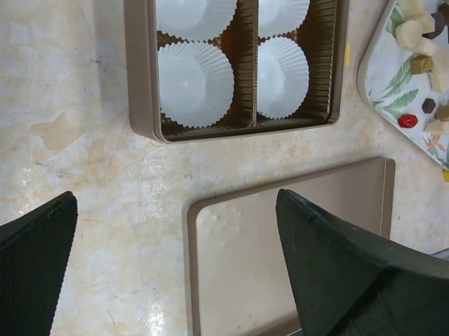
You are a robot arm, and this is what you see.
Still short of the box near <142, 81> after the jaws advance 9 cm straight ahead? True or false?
true
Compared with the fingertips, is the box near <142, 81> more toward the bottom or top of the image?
top
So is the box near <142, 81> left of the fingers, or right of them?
left
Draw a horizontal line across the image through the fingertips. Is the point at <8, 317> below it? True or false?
true
